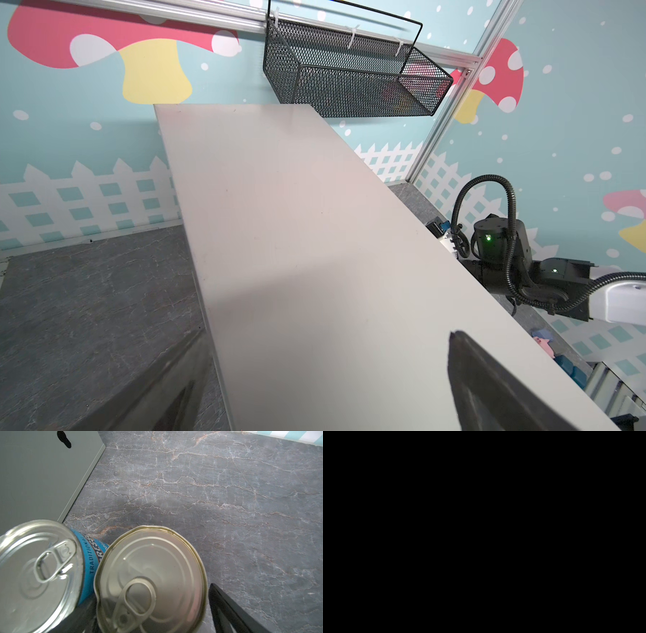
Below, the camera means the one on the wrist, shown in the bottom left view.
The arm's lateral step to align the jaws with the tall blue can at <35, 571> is 8.7 cm left.
